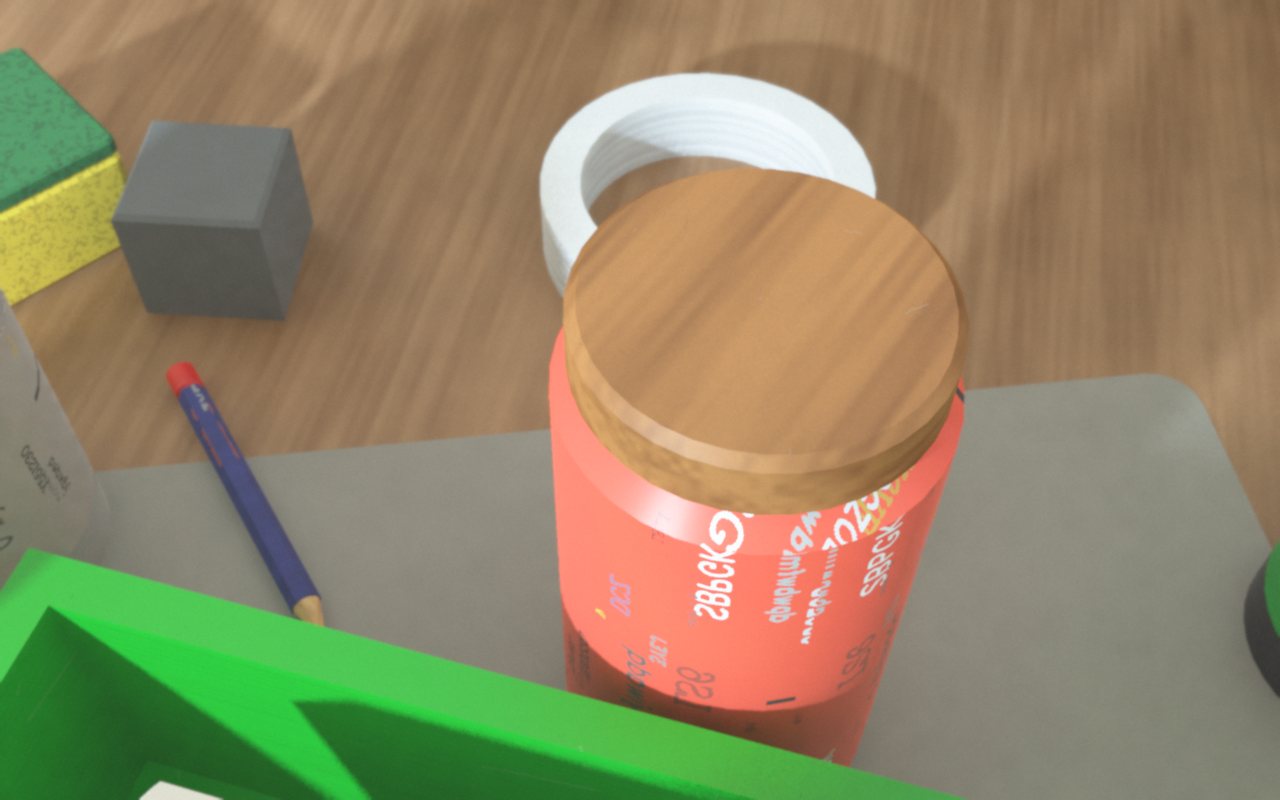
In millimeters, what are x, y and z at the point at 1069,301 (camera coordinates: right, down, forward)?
(129, -30, 422)

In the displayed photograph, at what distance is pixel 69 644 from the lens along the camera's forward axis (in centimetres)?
27.9

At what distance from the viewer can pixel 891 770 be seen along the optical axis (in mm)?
329

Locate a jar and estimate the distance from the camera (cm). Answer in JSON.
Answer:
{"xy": [750, 451], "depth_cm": 20.5}

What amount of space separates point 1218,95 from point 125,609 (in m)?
0.39

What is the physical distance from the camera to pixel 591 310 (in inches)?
8.72

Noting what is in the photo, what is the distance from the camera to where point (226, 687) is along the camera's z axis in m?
0.28

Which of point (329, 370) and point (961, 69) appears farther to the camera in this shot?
point (961, 69)

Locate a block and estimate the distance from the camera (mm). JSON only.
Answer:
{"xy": [215, 220], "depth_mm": 381}

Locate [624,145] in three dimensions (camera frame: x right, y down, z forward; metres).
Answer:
(-0.005, -0.080, 0.443)

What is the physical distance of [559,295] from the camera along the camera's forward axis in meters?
0.42

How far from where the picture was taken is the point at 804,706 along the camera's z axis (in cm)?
26.4

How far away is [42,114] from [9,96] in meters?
0.01

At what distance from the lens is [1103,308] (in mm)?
420

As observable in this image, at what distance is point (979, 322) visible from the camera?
1.365 ft

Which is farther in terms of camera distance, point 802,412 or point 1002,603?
point 1002,603

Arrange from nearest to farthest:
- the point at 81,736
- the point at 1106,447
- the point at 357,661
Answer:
the point at 357,661 → the point at 81,736 → the point at 1106,447

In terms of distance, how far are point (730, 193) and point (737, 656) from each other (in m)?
0.08

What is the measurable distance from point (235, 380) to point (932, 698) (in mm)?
210
